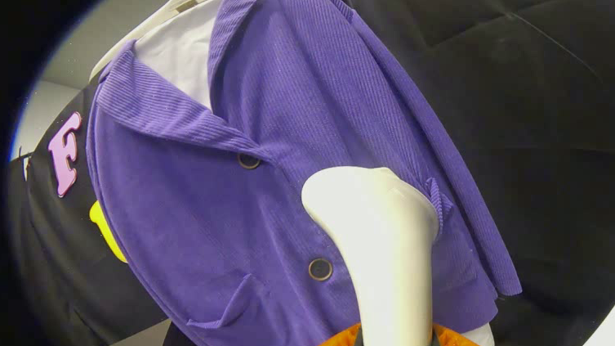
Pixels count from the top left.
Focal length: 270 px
- real distance the point at 413,68 to the point at 564,198: 26 inches
- the point at 290,72 depth (from camera): 9 inches
- true distance the point at 438,54 to the point at 540,56: 13 inches
- depth at the point at 540,56: 15 inches
